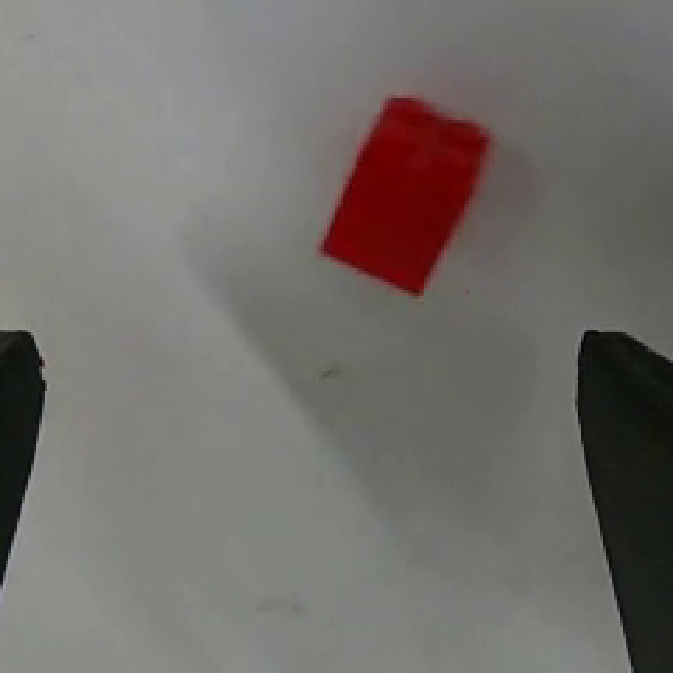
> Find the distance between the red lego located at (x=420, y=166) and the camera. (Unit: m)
0.143 m
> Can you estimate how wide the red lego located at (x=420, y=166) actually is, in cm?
1.5 cm
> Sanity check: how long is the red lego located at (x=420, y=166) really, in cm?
2.4 cm
